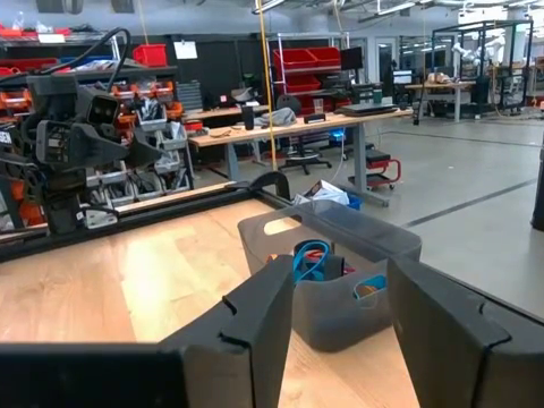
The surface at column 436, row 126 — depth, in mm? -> about 5933 millimetres
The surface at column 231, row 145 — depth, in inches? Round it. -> about 108 inches
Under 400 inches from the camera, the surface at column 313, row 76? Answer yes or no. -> yes
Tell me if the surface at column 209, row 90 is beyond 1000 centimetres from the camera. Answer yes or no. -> no
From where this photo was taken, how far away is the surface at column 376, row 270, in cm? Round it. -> about 32 centimetres
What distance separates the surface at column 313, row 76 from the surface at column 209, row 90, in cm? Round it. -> about 146 centimetres
